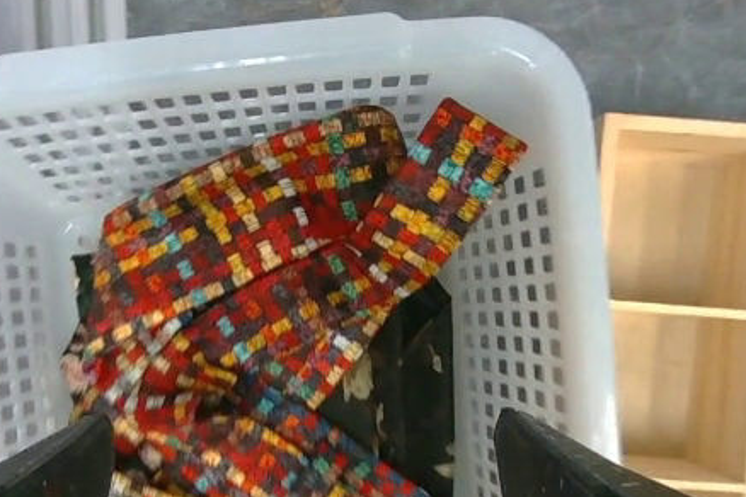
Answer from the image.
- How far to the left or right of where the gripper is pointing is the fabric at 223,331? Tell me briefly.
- 1.4 inches left, roughly.
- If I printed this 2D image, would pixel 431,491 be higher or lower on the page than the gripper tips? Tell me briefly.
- Pixel 431,491 is lower in the 2D image.
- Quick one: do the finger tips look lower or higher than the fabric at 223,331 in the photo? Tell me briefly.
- In the photo, the finger tips appear lower than the fabric at 223,331.
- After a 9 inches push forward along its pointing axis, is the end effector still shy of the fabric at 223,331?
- No.
